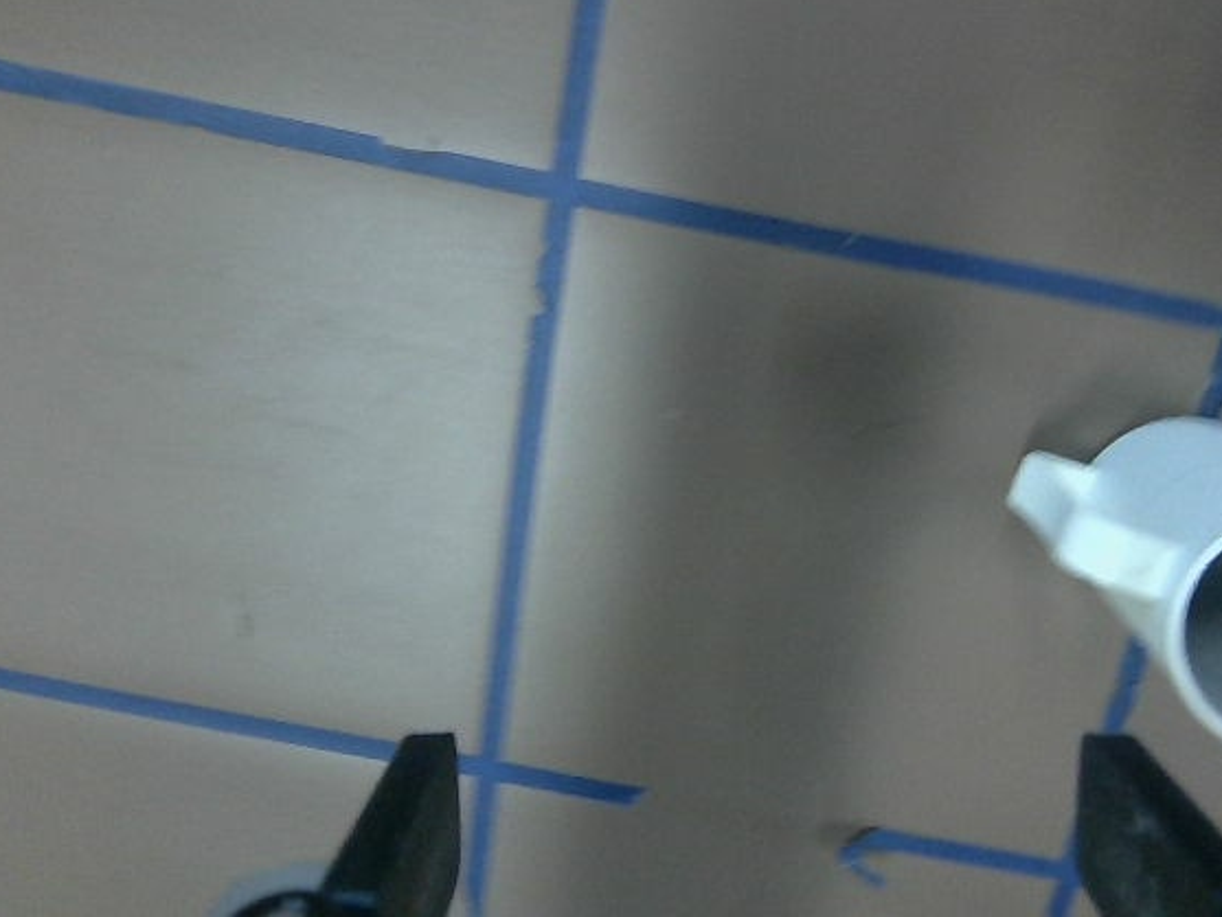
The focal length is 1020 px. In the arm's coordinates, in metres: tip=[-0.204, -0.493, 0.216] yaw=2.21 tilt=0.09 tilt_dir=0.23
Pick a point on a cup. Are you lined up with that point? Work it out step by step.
Cup: pixel (1170, 556)
Going straight down, the gripper lands at: (740, 433)
Gap right in the image ≈ 0.120 m
Gap up in the image ≈ -0.016 m
Image right, in the arm's axes = (cos(yaw), sin(yaw)) = (cos(2.21), sin(2.21)) = (-0.597, 0.803)
Image up, in the arm's axes = (-sin(yaw), cos(yaw)) = (-0.803, -0.597)
Move = gap right × image right + gap up × image up = 0.120 × (-0.597, 0.803) + (-0.016) × (-0.803, -0.597) = (-0.059, 0.106) m
Target = tip + move = (-0.204, -0.493) + (-0.059, 0.106) = (-0.263, -0.387) m
Distance to move = √((-0.059)² + 0.106²) = 0.121 m
Lined up (within 0.02 m)? 0.121 ≥ 0.02, so no
